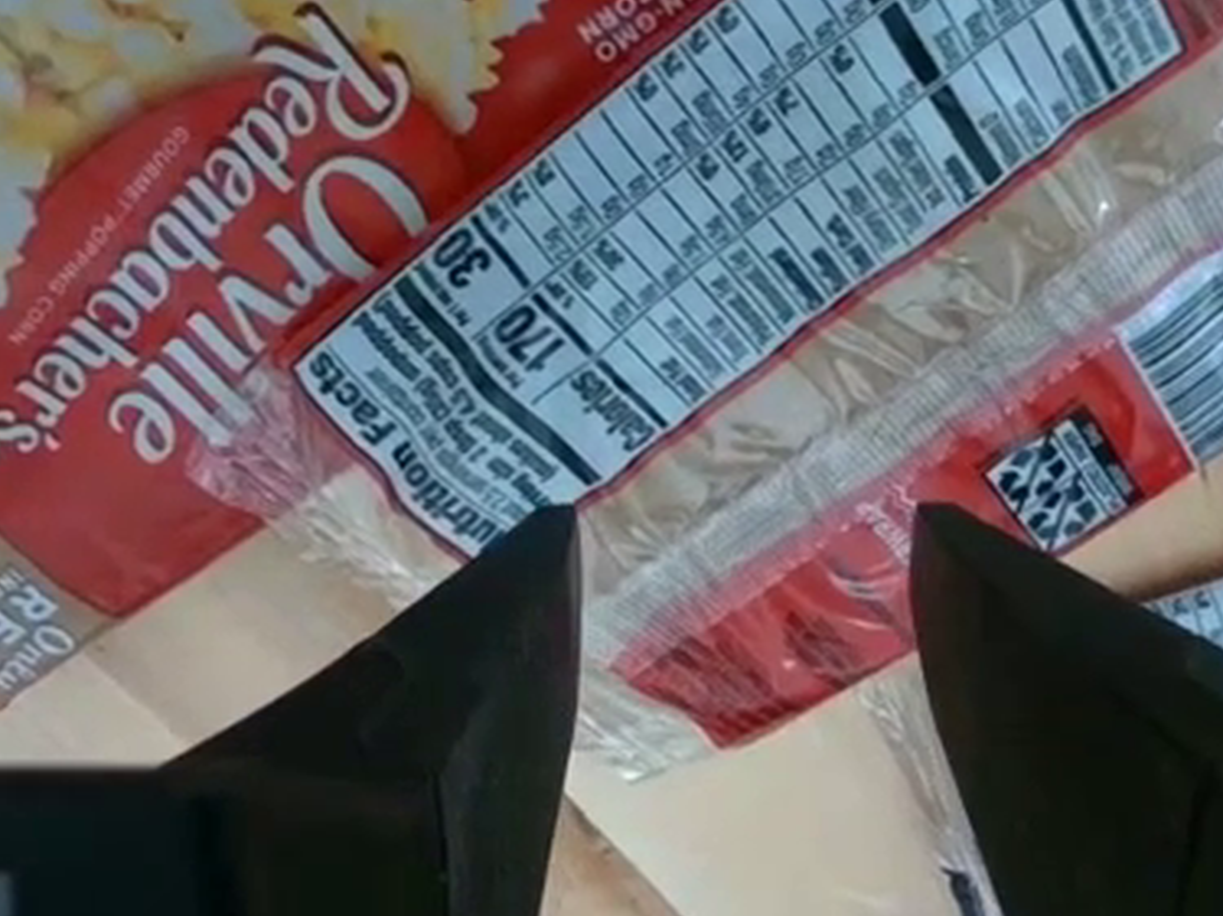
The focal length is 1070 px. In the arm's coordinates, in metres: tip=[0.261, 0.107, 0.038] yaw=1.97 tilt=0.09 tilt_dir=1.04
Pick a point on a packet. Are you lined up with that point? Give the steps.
Packet: pixel (1175, 34)
Going straight down, the gripper lands at: (728, 398)
Gap right in the picture ≈ 0.052 m
Gap up in the picture ≈ 0.045 m
Picture right, in the arm's axes = (cos(yaw), sin(yaw)) = (cos(1.97), sin(1.97)) = (-0.389, 0.921)
Picture up, in the arm's axes = (-sin(yaw), cos(yaw)) = (-0.921, -0.389)
Move = gap right × picture right + gap up × picture up = 0.052 × (-0.389, 0.921) + 0.045 × (-0.921, -0.389) = (-0.062, 0.030) m
New position = tip + move = (0.261, 0.107) + (-0.062, 0.030) = (0.199, 0.137) m
Length of the move = √((-0.062)² + 0.030²) = 0.069 m
Lined up (within 0.02 m)? 0.069 ≥ 0.02, so no
